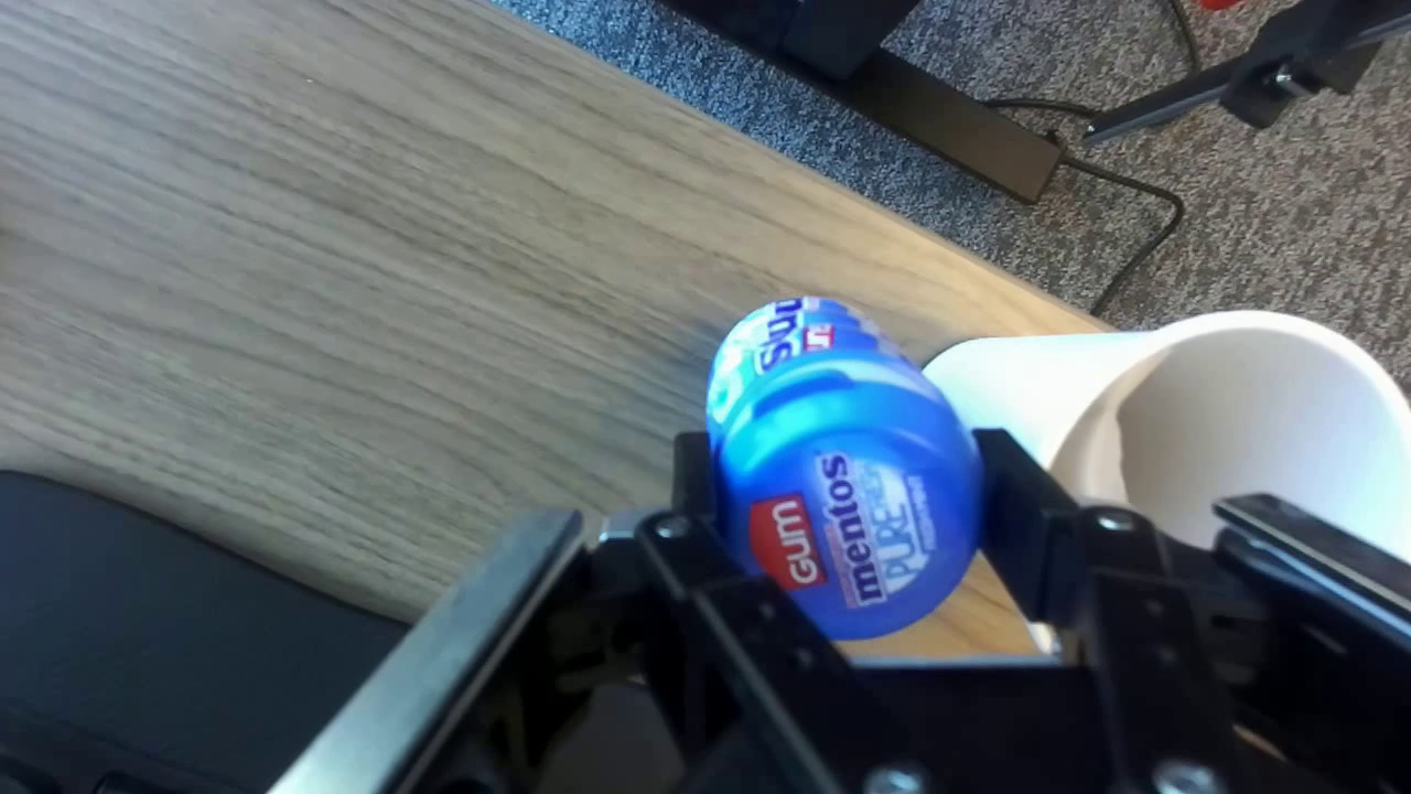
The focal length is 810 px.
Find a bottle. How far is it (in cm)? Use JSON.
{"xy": [840, 439], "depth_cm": 14.2}
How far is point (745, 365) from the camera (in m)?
0.174
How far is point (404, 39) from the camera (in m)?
0.248
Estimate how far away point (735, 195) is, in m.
0.259
